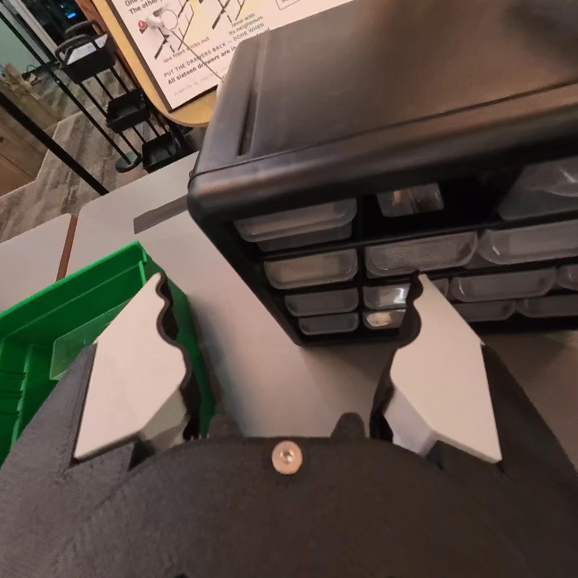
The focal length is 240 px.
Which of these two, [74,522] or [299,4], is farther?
[299,4]

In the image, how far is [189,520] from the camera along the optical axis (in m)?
0.041

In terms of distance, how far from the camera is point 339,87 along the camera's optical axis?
0.345 ft

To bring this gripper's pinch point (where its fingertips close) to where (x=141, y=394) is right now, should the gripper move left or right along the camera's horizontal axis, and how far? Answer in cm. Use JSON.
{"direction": "left", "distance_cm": 4.0}

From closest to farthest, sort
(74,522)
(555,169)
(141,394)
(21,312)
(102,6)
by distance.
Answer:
1. (74,522)
2. (141,394)
3. (555,169)
4. (102,6)
5. (21,312)

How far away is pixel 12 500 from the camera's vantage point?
4.7 cm

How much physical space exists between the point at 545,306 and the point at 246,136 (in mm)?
243

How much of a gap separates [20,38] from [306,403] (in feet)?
8.326

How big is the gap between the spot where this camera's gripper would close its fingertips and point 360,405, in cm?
16.8

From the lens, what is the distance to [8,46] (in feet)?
9.714

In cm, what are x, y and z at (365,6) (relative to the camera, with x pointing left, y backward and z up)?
(-4.4, -13.9, 16.2)

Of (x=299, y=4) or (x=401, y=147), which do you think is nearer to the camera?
(x=401, y=147)

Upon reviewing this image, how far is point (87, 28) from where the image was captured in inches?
69.24

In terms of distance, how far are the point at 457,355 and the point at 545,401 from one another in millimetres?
218

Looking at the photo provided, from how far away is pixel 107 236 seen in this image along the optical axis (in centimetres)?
47.3

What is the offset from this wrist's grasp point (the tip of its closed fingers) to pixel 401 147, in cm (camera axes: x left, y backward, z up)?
(-3.7, 7.2, 3.1)

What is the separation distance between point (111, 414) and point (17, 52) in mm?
5375

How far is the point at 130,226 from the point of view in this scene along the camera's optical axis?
47.1 cm

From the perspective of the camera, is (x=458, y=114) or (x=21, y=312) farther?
(x=21, y=312)

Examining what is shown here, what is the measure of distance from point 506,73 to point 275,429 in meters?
0.281

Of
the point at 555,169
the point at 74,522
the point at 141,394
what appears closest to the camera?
the point at 74,522

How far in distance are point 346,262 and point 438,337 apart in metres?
0.072

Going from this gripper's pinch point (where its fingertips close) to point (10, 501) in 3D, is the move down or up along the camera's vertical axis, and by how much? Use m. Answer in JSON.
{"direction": "down", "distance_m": 0.056}

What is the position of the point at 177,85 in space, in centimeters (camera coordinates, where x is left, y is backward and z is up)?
(11.1, -24.2, 20.4)

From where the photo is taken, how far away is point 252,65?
14.1 cm

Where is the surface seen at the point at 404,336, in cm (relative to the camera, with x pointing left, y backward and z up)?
(-4.8, -10.1, -2.0)

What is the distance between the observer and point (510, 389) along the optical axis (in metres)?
0.066
